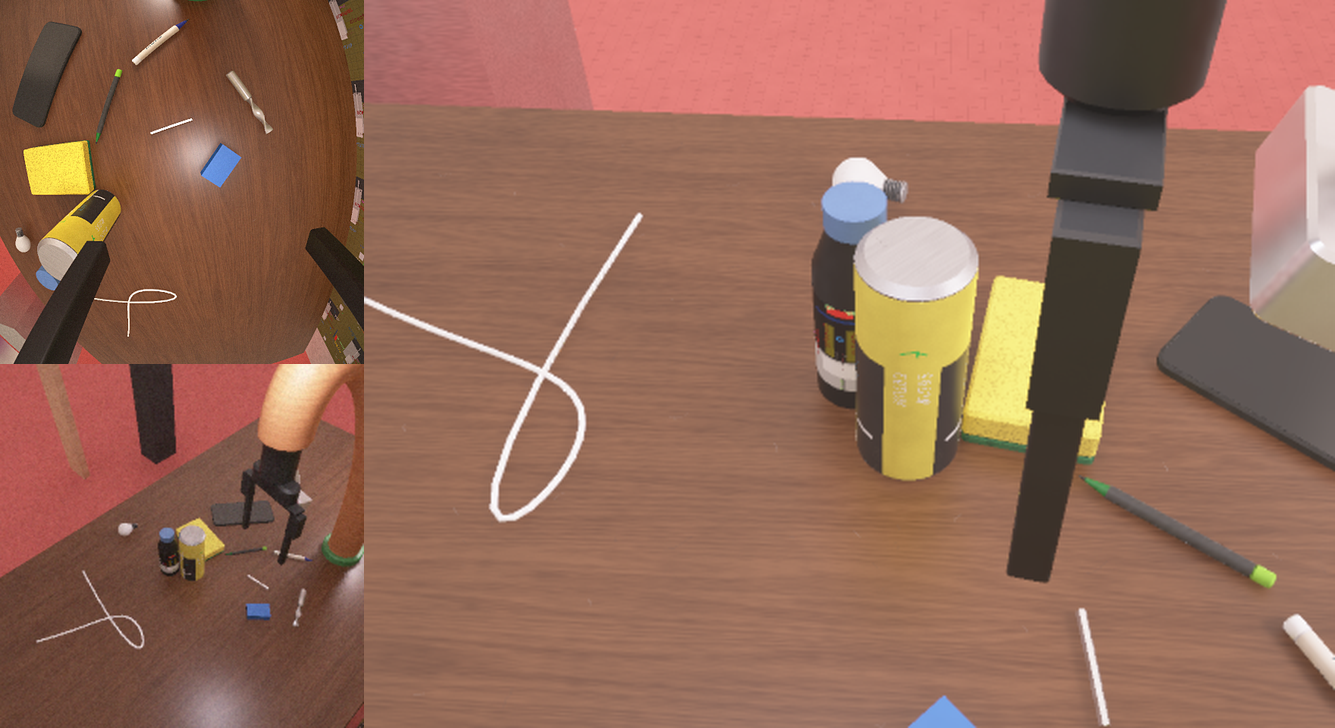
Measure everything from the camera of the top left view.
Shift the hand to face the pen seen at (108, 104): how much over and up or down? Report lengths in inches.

To point right at the pen seen at (108, 104), I need to shift 4.1 inches to the left and 2.7 inches up.

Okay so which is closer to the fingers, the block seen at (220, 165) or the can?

Looking at the block seen at (220, 165) and the can, the one closer to the robot's fingers is the can.

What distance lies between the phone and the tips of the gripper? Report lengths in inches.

The phone sits 11.9 inches from the gripper's fingertips.

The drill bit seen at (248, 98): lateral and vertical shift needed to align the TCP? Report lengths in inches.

Aiming the tool tip at the drill bit seen at (248, 98) without moving forward requires 2.6 inches to the right and 2.9 inches up.

